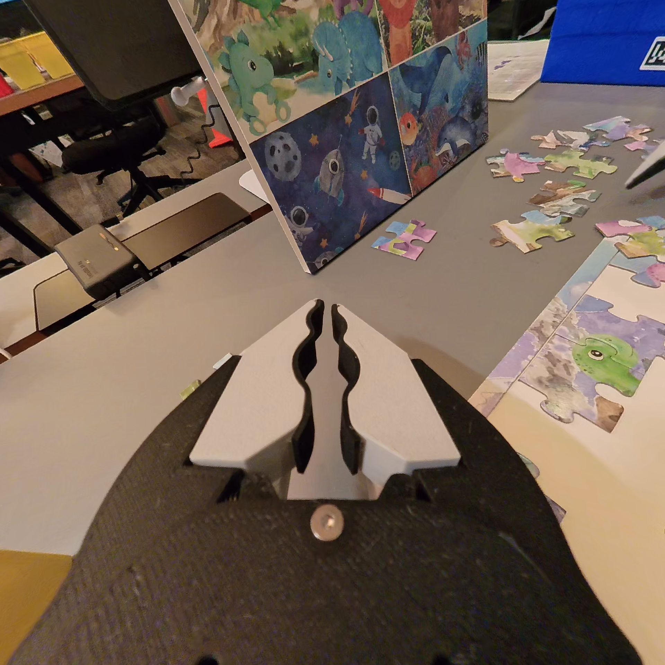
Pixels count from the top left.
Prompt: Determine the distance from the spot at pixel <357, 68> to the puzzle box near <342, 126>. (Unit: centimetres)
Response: Looks like 4.3 centimetres.

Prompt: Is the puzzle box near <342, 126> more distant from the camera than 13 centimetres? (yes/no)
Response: Yes.

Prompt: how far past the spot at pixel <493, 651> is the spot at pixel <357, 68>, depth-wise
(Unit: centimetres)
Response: 18.6 centimetres.

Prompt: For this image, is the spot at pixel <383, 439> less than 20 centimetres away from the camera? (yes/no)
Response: Yes.

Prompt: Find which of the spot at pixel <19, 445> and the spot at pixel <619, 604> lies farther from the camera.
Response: The spot at pixel <19, 445> is further away.

